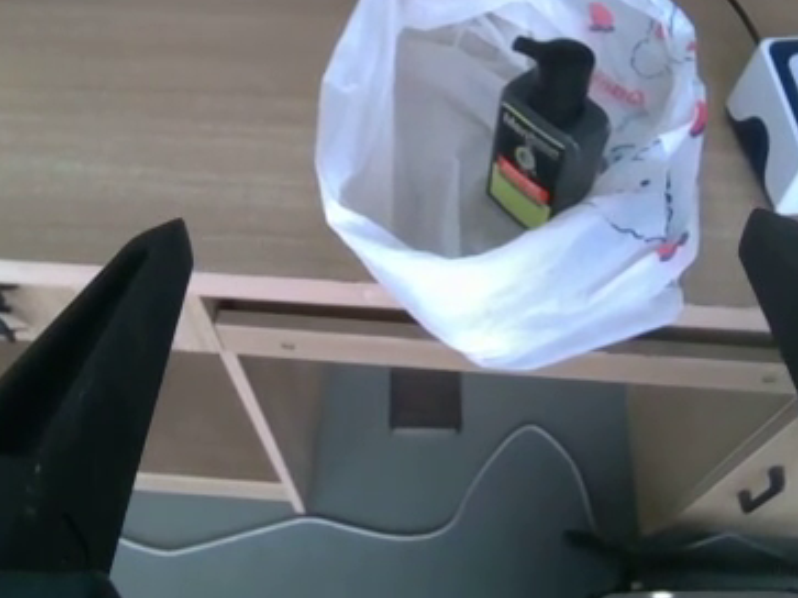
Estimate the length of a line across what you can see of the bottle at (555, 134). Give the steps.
True size ≈ 6.6 cm
Endpoints: (495, 127), (606, 141)
Apparent size = √((606 − 495)² + (141 − 127)²) = 112 px
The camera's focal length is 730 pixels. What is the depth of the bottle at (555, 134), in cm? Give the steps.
Distance = focal length × true size ÷ apparent size = 730 × 6.6 ÷ 112 = 43.0 cm
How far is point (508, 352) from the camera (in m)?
0.396
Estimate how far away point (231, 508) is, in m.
1.078
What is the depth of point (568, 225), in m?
0.396
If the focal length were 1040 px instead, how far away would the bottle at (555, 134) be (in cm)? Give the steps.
Distance = focal length × true size ÷ apparent size = 1040 × 6.6 ÷ 112 = 61.3 cm
